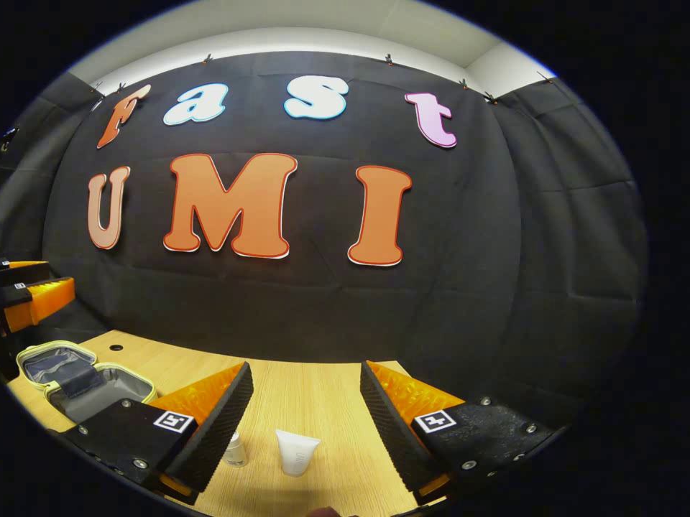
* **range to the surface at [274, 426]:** 0.36 m
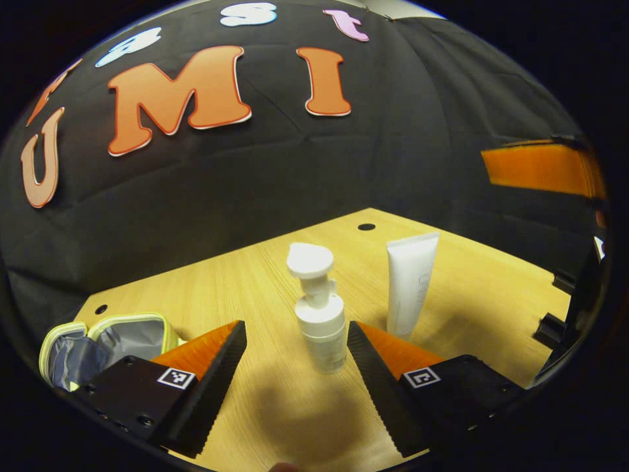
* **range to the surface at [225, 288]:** 0.44 m
